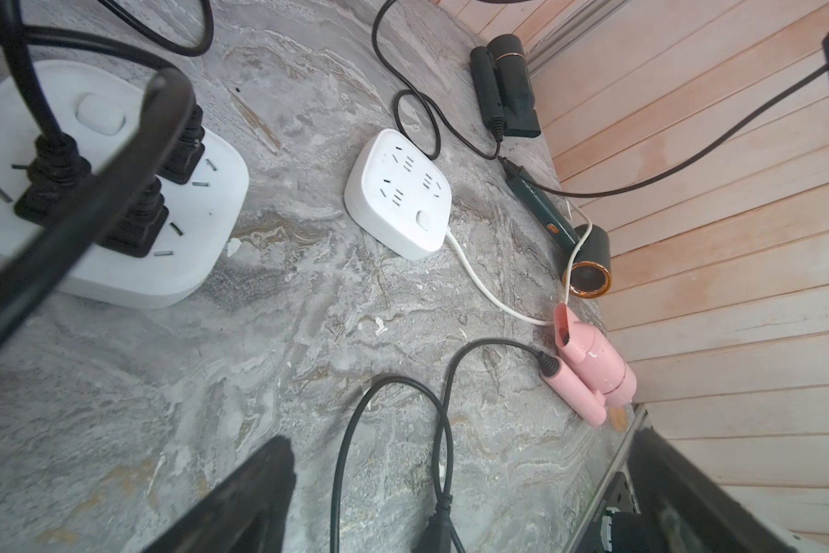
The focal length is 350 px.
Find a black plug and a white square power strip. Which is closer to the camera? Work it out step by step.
Black plug: pixel (438, 528), depth ≈ 24.5 cm
White square power strip: pixel (397, 190), depth ≈ 30.0 cm
Depths: 24.5 < 30.0
Closer: black plug
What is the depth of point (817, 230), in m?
0.537
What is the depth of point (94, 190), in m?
0.061
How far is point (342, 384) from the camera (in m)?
0.244
